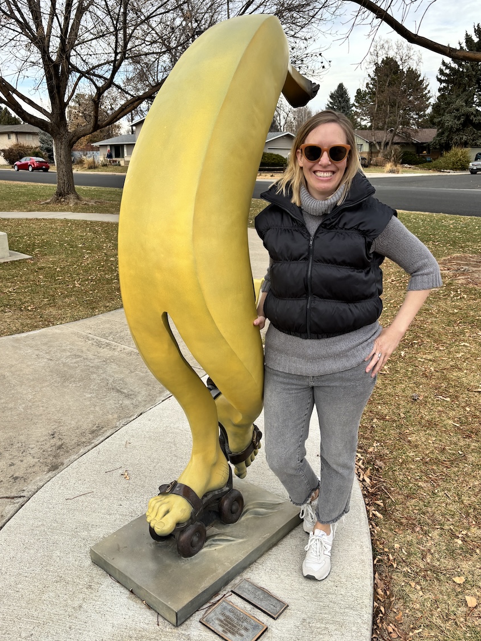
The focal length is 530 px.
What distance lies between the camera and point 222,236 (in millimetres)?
1877

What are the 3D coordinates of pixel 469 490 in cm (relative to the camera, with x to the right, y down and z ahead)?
(136, 101, 314)

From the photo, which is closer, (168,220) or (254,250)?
(168,220)

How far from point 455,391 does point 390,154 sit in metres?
51.4

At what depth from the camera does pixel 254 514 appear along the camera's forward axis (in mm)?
2661

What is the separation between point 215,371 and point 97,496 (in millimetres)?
1387

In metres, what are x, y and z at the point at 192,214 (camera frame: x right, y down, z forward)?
(-0.16, -0.36, 1.77)

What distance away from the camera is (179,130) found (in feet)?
5.94

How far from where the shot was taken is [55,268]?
841 cm

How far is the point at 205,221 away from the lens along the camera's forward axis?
1.81 meters

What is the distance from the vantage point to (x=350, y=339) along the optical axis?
78.9 inches

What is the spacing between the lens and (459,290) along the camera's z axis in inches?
273

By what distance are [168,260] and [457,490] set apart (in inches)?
93.4

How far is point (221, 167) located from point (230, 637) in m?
1.78

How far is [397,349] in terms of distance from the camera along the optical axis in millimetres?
5312

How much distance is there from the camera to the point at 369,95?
59.1m

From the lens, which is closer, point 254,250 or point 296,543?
point 296,543

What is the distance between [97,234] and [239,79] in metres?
9.80

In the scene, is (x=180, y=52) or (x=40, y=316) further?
(x=180, y=52)

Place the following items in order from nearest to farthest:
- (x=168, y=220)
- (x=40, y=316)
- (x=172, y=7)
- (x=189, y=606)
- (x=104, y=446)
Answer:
(x=168, y=220) → (x=189, y=606) → (x=104, y=446) → (x=40, y=316) → (x=172, y=7)

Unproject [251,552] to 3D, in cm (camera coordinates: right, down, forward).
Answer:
(5, 105, 241)

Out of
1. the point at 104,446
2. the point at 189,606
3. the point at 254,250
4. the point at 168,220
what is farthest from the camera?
the point at 254,250

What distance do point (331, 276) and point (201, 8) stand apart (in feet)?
41.8
